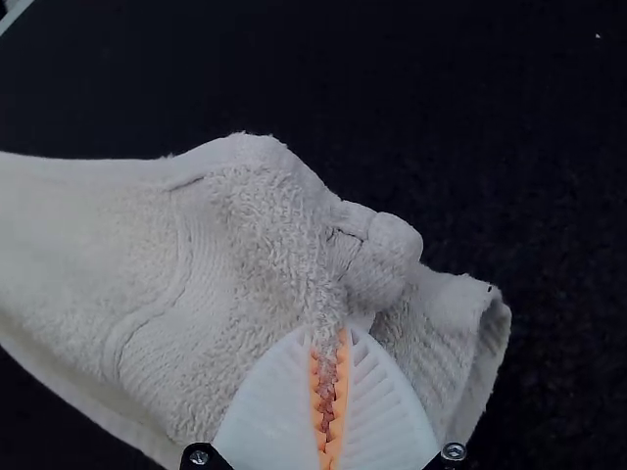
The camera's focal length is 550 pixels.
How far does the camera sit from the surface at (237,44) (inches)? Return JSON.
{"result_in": 11.3}

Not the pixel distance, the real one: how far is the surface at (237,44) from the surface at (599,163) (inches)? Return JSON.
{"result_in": 8.2}

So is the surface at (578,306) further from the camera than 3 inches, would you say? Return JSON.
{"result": true}

